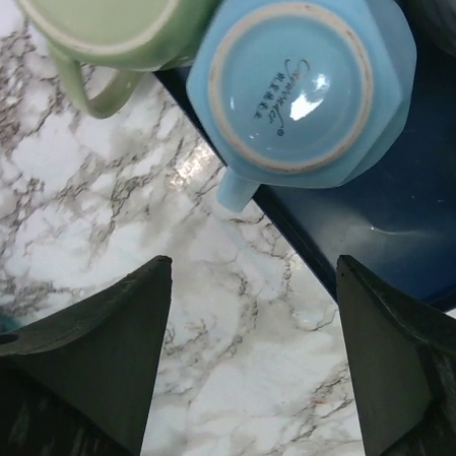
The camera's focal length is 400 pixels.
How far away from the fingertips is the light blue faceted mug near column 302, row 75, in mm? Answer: 71mm
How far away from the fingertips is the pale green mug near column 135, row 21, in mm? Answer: 95mm
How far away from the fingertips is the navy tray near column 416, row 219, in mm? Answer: 125mm
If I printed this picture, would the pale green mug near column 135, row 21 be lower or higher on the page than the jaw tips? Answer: higher
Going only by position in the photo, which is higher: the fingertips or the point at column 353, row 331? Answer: the fingertips
